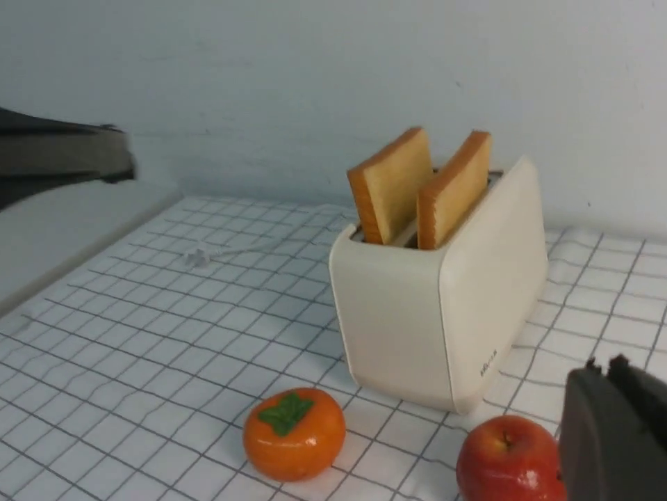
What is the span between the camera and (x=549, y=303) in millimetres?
704

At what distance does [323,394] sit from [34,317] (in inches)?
23.86

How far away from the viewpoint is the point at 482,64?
2.495 feet

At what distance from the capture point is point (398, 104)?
0.869 metres

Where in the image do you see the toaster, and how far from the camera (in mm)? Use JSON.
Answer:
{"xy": [442, 326], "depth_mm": 489}

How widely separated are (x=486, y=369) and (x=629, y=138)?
1.095 ft

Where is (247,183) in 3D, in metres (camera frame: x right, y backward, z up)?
(-0.158, -1.168, 0.123)

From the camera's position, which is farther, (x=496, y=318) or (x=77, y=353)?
(x=77, y=353)

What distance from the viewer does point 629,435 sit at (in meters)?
0.085

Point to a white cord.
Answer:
(199, 255)

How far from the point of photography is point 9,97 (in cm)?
153.2

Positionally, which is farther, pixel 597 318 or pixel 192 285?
pixel 192 285

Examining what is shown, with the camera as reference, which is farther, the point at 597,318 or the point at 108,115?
the point at 108,115

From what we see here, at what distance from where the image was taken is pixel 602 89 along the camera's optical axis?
68.8 centimetres

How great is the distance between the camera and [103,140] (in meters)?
0.347

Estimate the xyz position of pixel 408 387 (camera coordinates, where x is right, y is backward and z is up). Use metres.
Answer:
(0.066, -0.548, -0.120)

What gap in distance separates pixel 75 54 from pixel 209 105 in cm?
34.8

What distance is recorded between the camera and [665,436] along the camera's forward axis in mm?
85

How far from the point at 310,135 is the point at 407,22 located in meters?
0.267
